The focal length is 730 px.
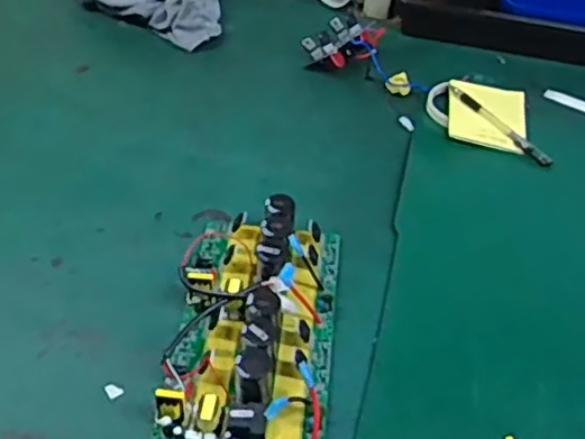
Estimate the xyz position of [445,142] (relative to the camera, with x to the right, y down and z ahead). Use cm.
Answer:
(18.8, -9.6, 89.1)

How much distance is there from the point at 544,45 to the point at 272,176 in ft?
1.61

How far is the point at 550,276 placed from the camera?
2.498ft

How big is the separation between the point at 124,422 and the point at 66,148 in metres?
0.37

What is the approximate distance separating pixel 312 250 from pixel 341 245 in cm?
4.6

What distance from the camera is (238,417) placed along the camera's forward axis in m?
0.59

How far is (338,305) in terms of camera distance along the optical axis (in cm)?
70.3

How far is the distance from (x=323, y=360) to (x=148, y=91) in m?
0.47

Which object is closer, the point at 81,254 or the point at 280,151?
the point at 81,254

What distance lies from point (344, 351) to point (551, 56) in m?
0.61

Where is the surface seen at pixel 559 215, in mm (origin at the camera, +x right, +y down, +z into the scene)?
(299, -5, 810)

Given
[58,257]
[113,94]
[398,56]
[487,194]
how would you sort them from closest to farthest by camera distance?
[58,257] < [487,194] < [113,94] < [398,56]

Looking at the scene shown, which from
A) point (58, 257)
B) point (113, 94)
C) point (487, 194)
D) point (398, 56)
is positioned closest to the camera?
point (58, 257)

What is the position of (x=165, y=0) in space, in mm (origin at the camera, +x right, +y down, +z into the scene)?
(-178, -306, 1007)

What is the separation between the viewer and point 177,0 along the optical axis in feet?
3.29

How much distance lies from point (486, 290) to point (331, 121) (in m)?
0.28

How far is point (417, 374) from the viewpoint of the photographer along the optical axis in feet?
2.20

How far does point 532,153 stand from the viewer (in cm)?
88.4

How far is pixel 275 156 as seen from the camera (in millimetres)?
842

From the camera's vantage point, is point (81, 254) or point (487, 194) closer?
point (81, 254)

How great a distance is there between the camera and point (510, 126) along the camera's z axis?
902 mm

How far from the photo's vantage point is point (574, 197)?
32.60 inches

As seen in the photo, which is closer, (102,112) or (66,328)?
(66,328)
